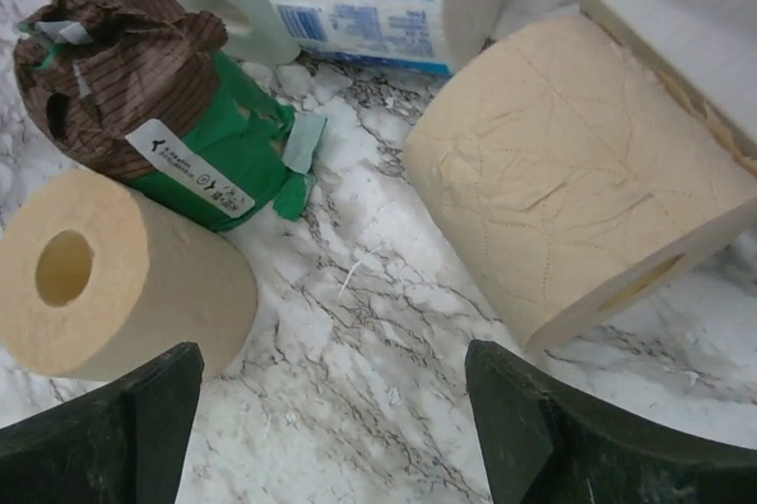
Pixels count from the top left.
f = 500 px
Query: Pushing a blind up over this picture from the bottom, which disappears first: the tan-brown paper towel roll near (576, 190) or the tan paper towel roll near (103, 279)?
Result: The tan paper towel roll
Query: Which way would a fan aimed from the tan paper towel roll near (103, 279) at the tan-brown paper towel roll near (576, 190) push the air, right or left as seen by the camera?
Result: Right
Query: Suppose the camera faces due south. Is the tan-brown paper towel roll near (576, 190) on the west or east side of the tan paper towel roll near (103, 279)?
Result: West
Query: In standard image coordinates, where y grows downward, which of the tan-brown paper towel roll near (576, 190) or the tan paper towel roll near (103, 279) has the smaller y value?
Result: The tan-brown paper towel roll
